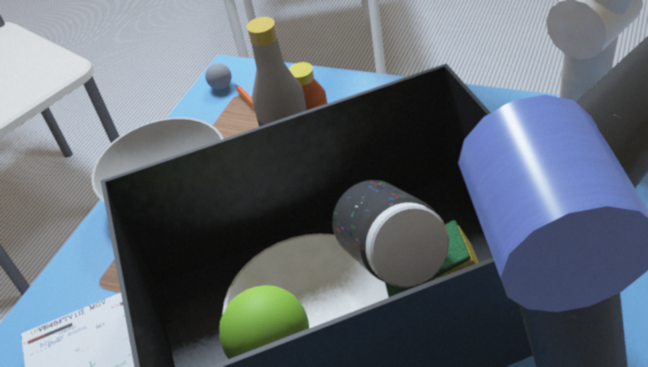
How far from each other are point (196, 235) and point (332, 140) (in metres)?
0.19

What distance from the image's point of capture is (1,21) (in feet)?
6.12

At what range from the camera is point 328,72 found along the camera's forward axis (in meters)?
1.08

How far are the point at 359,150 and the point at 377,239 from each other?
0.695ft

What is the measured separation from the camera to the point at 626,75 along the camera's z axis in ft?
1.06

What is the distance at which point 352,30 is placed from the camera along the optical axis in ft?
8.08

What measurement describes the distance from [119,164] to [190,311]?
25.8cm

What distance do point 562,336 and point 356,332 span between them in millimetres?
285

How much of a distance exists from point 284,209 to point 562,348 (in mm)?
534

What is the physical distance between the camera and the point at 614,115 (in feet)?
0.95

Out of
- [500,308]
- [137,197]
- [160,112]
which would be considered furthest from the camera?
[160,112]

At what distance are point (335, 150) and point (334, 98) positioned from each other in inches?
10.23

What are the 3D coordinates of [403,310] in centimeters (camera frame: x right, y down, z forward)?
(6.4, 10.2, 57.4)

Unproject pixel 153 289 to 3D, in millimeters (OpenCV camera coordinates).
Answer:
(-187, 116, 787)

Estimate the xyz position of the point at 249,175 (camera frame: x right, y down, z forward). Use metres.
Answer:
(-0.080, -0.009, 0.771)

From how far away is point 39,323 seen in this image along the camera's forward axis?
817 millimetres

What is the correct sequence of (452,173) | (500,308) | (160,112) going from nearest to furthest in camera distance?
(500,308)
(452,173)
(160,112)

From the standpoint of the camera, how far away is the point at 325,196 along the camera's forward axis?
831 mm

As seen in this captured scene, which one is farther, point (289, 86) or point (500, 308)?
point (289, 86)

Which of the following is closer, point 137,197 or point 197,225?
point 137,197

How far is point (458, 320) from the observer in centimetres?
61.2

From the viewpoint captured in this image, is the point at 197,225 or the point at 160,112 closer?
the point at 197,225

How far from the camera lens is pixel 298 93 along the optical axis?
2.673ft
